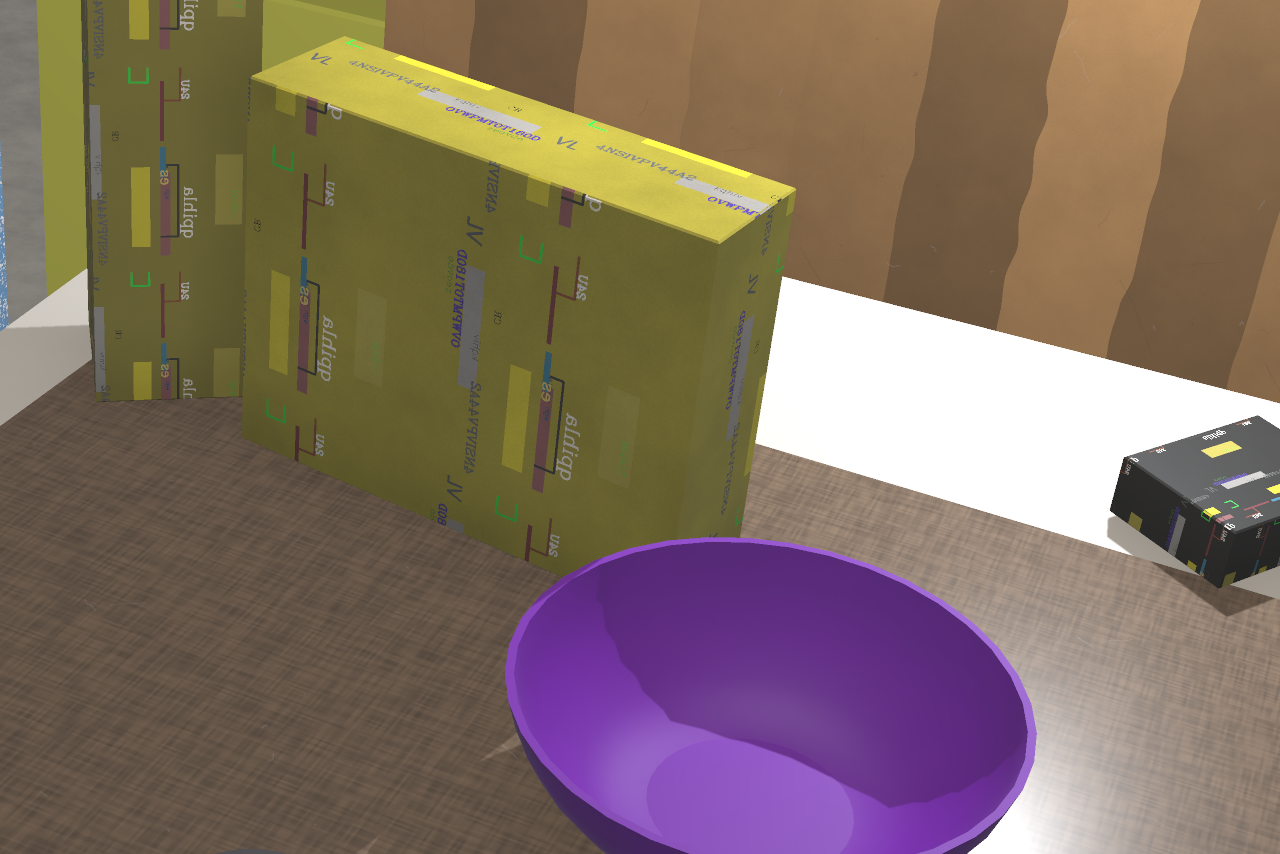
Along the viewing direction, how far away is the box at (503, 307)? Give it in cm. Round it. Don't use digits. Eighty-one centimetres.
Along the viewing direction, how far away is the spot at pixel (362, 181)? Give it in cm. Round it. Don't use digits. Eighty-two centimetres.
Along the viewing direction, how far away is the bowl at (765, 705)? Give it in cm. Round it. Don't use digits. Seventy-nine centimetres.
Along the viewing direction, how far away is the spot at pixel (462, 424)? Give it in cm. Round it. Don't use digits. Eighty-five centimetres.
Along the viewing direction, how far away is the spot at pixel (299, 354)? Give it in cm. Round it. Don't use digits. Eighty-eight centimetres.
